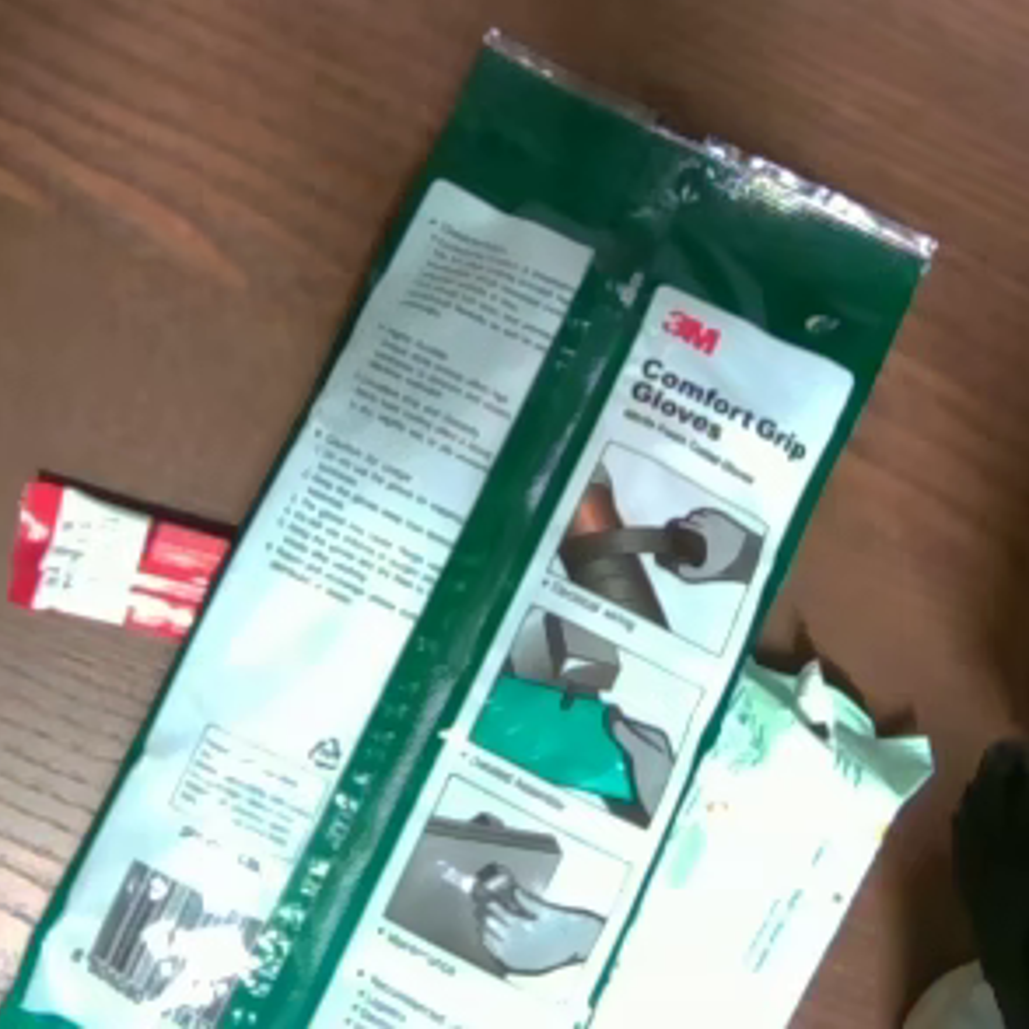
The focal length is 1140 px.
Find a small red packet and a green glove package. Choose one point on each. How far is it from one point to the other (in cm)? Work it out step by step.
Small red packet: at (120, 558), depth ≈ 30.4 cm
Green glove package: at (369, 859), depth ≈ 28.3 cm
Offset in the image plane ≈ 9.9 cm
Depth offset = 30.4 - 28.3 = 2.1 cm
Straight-line distance = sqrt(offset in the image plane^2 + depth offset^2) = sqrt(9.9^2 + 2.1^2) = 10.1 cm
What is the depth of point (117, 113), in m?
0.323
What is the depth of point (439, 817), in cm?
28.5
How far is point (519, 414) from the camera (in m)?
0.302
